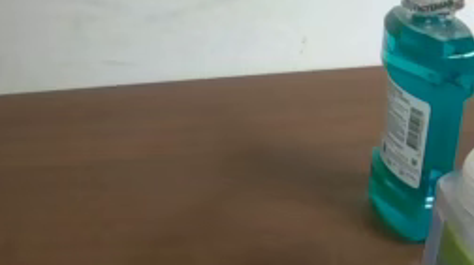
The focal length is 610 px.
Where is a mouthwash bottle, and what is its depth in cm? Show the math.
Position in the image: (429, 47)
Endpoints: (387, 86), (470, 94)
Span in pixels = √((470 − 387)² + (94 − 86)²) = 83 px
Actual span ≈ 4.5 cm
Depth = focal length × actual span / span in pixels = 610 × 4.5 / 83 = 33.1 cm
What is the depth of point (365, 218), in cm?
41.0
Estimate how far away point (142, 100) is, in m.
0.60
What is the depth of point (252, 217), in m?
0.42
